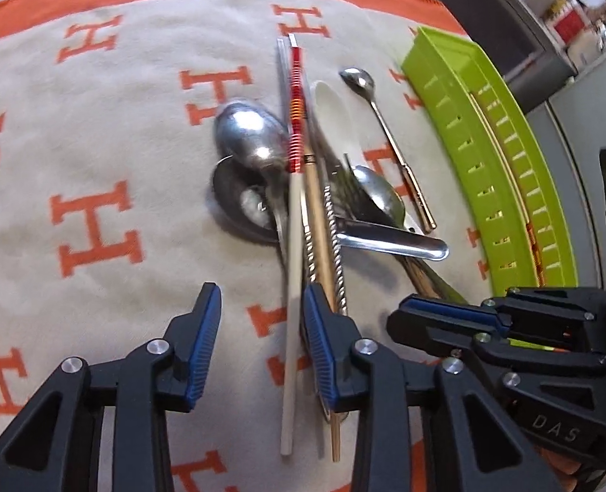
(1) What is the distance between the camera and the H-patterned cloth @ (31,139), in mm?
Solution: Depth: 107 mm.
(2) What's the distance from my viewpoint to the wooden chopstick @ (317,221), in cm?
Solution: Maybe 14.5 cm.
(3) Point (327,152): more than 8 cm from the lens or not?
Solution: Yep.
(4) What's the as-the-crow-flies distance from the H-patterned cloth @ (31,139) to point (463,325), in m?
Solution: I get 0.244 m.
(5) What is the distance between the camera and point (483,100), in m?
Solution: It's 0.249 m away.
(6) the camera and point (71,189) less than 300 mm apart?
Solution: Yep.
